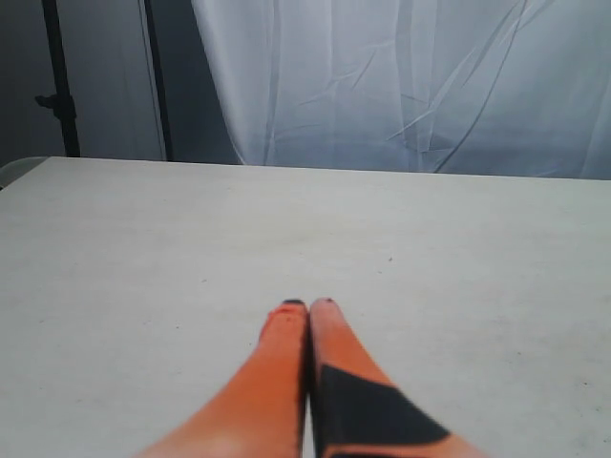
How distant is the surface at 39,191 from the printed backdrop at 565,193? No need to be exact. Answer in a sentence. I can't tell, because I don't see any printed backdrop.
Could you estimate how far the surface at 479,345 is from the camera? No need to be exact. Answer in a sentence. That's 37 cm.
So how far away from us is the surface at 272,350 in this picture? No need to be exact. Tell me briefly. Somewhere near 9 cm.
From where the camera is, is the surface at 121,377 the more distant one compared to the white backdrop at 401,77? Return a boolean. False
